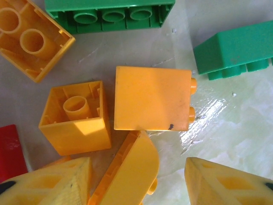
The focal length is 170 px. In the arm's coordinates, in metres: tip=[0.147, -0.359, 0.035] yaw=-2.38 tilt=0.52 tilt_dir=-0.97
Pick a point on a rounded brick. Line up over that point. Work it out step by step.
Rounded brick: pixel (128, 171)
Going straight down, the gripper lands at: (138, 155)
Error right in the image ≈ -0.006 m
Error up in the image ≈ -0.005 m
Image right, in the arm's axes = (cos(yaw), sin(yaw)) = (cos(-2.38), sin(-2.38)) = (-0.724, -0.690)
Image up, in the arm's axes = (-sin(yaw), cos(yaw)) = (0.690, -0.724)
Move = error right · image right + error up · image up = -0.006 · (-0.724, -0.690) + (-0.005) · (0.690, -0.724) = (0.001, 0.008) m
New position = tip + move = (0.147, -0.359) + (0.001, 0.008) = (0.148, -0.351) m
Distance to move = √(0.001² + 0.008²) = 0.008 m
Lined up already (within 0.02 m)? 0.008 < 0.02, so yes
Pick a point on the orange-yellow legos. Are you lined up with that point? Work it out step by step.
Orange-yellow legos: pixel (151, 99)
Going straight down, the gripper lands at: (138, 155)
Error right in the image ≈ 0.006 m
Error up in the image ≈ 0.031 m
Image right, in the arm's axes = (cos(yaw), sin(yaw)) = (cos(-2.38), sin(-2.38)) = (-0.724, -0.690)
Image up, in the arm's axes = (-sin(yaw), cos(yaw)) = (0.690, -0.724)
Move = error right · image right + error up · image up = 0.006 · (-0.724, -0.690) + 0.031 · (0.690, -0.724) = (0.017, -0.027) m
New position = tip + move = (0.147, -0.359) + (0.017, -0.027) = (0.164, -0.386) m
Distance to move = √(0.017² + (-0.027)²) = 0.032 m
Lined up (within 0.02 m)? 0.032 ≥ 0.02, so no
